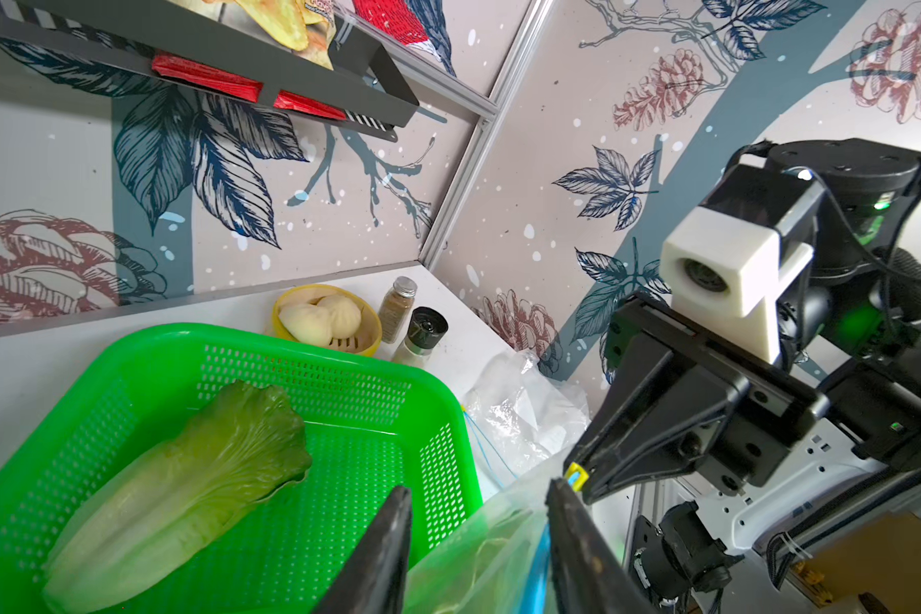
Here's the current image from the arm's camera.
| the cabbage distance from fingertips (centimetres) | 30.0 |
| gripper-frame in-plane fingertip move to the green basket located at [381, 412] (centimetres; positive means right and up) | [-13.5, -26.8] |
